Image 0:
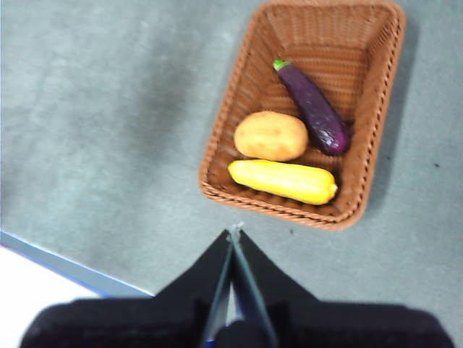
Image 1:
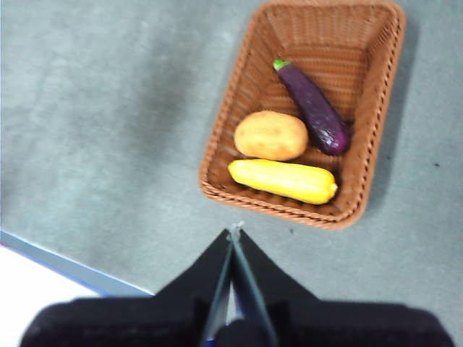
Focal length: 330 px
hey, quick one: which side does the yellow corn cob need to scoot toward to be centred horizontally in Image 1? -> Left
